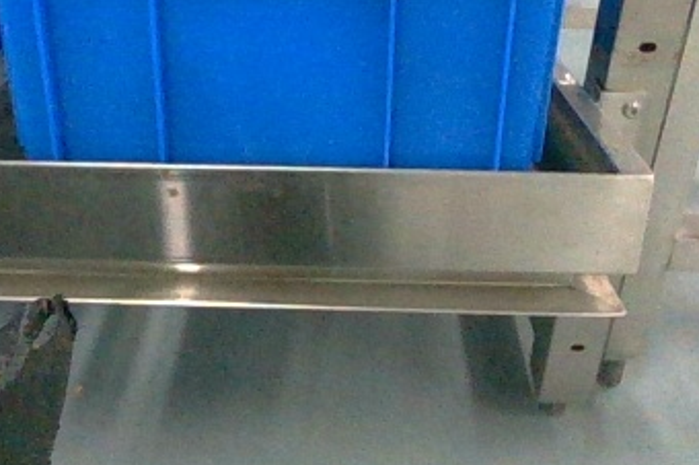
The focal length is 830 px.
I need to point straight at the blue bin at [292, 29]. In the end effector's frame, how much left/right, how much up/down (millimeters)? 33 mm to the left, then 108 mm down
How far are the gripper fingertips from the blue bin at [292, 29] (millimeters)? 379 mm
